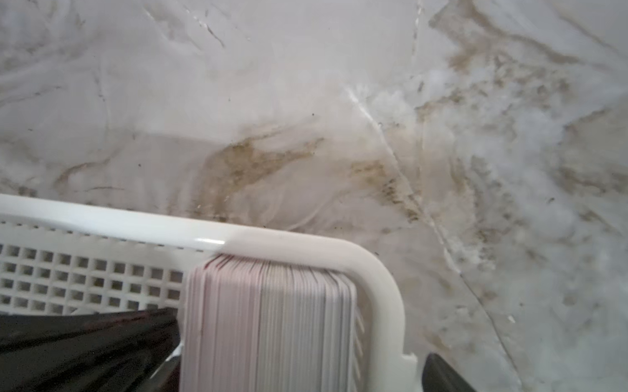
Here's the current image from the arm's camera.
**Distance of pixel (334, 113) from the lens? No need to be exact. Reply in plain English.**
It's roughly 13 cm from the lens.

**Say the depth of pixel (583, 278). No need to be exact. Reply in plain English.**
11 cm or so.

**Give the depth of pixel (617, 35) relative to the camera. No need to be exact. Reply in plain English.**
Depth: 12 cm.

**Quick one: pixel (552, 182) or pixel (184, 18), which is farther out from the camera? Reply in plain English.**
Pixel (184, 18) is further.

